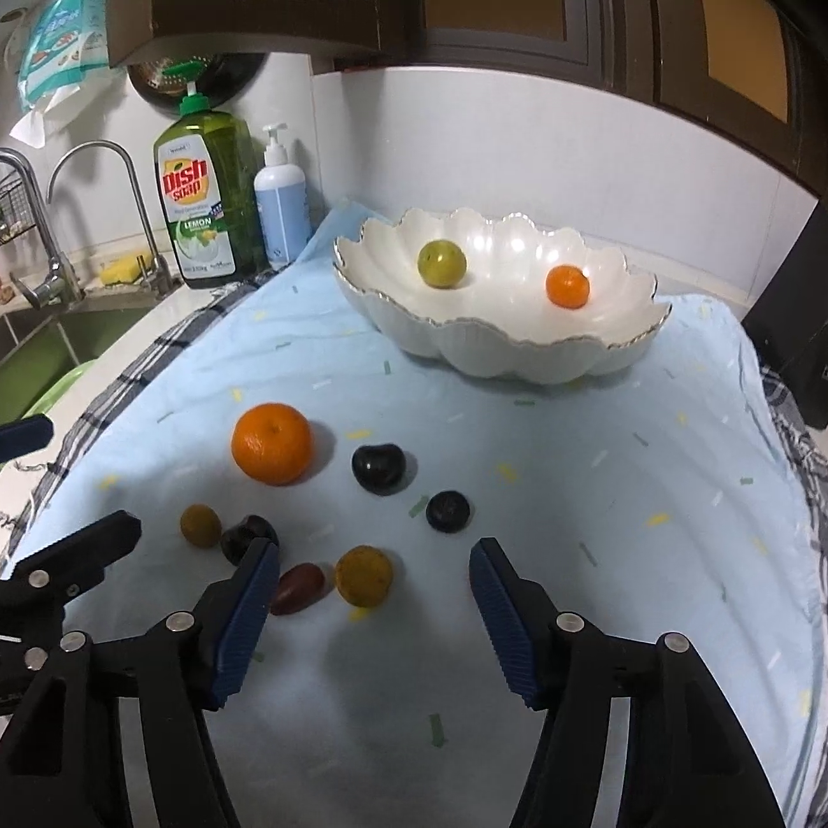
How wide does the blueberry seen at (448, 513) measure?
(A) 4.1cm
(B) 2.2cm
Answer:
(B)
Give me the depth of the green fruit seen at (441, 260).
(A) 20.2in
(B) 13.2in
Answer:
(B)
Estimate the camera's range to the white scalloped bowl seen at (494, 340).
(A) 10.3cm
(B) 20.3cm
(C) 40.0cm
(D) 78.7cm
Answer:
(B)
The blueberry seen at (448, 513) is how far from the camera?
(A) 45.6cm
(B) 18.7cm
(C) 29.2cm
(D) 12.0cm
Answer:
(B)
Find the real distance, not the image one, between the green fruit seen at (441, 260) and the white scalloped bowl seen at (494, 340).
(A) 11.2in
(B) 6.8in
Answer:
(B)
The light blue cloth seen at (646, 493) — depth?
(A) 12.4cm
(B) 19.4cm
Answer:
(B)
